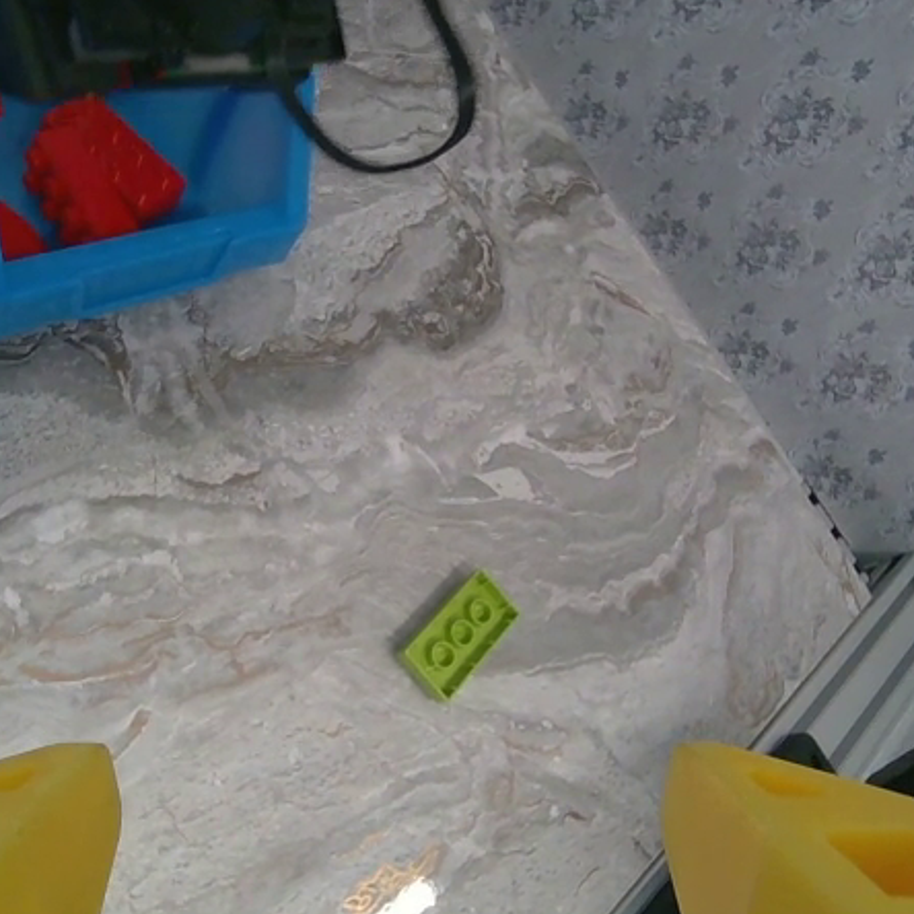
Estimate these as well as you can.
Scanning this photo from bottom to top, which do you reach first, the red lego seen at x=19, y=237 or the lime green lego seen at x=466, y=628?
The lime green lego.
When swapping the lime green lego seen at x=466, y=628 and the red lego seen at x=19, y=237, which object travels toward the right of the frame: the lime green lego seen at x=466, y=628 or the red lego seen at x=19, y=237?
The red lego.
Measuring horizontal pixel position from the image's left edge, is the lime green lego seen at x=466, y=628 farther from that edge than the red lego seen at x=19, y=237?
Yes.
